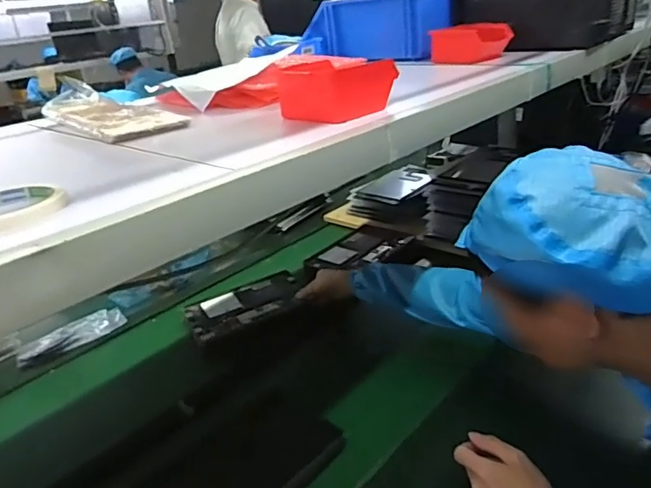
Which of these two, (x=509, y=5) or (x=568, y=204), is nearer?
(x=568, y=204)

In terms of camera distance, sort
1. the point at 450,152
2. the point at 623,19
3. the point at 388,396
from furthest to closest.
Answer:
the point at 450,152
the point at 623,19
the point at 388,396

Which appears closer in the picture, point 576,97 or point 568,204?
point 568,204

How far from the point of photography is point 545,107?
1545 mm

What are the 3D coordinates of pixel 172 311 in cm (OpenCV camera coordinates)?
(-33.4, 14.5, 117.5)

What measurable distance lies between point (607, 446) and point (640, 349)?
334 millimetres

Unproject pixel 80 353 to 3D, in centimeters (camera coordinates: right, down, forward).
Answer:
(-49.6, 21.8, 109.4)

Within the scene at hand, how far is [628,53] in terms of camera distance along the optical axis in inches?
49.82

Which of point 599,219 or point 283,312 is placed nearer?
point 599,219

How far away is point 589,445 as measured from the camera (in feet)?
2.800

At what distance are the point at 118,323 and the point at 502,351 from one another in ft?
2.616

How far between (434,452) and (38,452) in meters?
0.630

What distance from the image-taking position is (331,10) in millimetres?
1222

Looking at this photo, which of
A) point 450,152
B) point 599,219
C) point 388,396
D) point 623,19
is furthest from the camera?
point 450,152

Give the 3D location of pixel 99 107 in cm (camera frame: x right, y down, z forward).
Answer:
(-41.0, -25.0, 93.6)

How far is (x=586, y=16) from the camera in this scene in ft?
3.624

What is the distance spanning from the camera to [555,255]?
1.587 ft

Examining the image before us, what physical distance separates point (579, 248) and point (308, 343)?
24.39 inches

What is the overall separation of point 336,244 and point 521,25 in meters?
0.708

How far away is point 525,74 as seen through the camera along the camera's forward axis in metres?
0.859

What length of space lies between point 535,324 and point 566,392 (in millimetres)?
385

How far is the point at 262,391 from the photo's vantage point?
968 millimetres

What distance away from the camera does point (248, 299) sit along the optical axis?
118.2 centimetres
